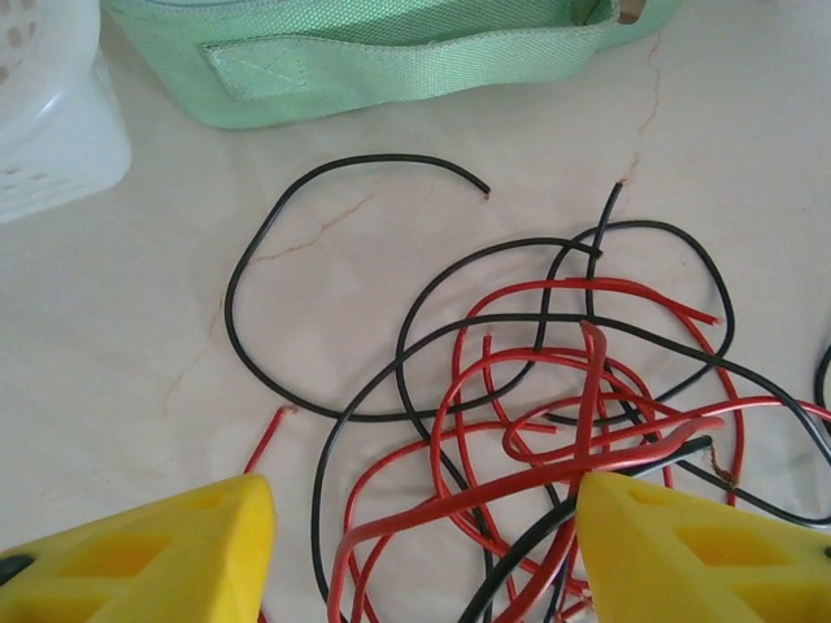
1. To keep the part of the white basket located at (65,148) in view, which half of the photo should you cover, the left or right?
Right.
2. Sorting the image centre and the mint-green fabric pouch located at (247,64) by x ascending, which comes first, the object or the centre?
The object.
